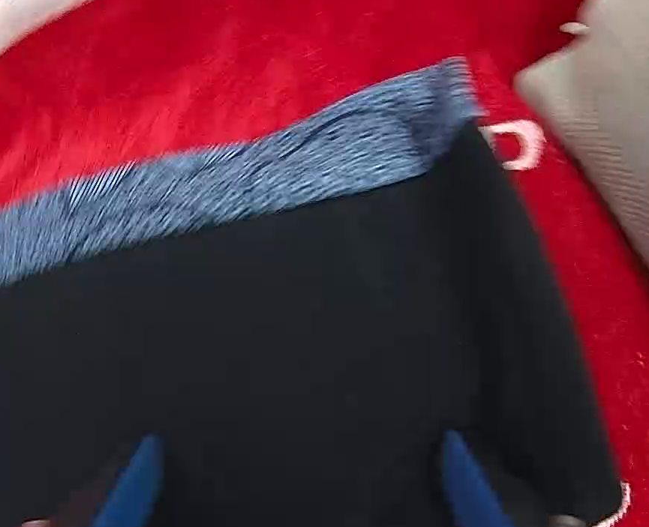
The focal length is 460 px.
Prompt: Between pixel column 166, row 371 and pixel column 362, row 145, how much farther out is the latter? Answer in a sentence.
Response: Pixel column 362, row 145 is farther by 4 centimetres.

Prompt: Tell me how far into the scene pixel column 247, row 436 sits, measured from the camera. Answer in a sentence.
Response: Its depth is about 14 centimetres.

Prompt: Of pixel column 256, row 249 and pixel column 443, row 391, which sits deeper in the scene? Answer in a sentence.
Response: Pixel column 256, row 249 is deeper.

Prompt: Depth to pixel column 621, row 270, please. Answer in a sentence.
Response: It's 17 centimetres away.

